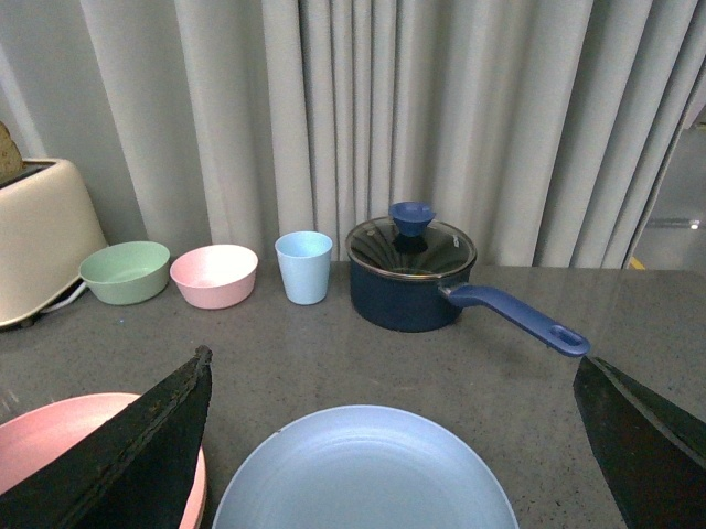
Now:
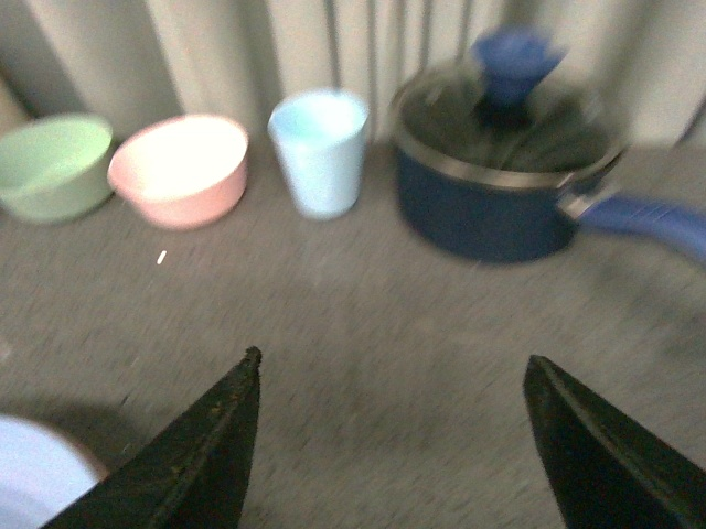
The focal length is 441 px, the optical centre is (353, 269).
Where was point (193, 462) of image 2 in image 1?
on the gripper
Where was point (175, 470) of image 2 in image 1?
on the gripper
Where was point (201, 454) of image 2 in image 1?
on the gripper
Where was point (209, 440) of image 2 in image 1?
on the gripper
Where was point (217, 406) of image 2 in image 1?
on the gripper
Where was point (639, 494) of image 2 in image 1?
on the gripper
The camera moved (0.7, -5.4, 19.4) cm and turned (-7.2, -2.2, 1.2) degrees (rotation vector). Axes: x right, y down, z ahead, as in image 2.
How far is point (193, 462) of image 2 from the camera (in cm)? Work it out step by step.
Match in image 1: it moves with the camera, so can't triangulate
Estimated depth ≈ 6.6 cm
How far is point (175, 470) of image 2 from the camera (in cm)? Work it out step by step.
Match in image 1: it moves with the camera, so can't triangulate
Estimated depth ≈ 6.4 cm
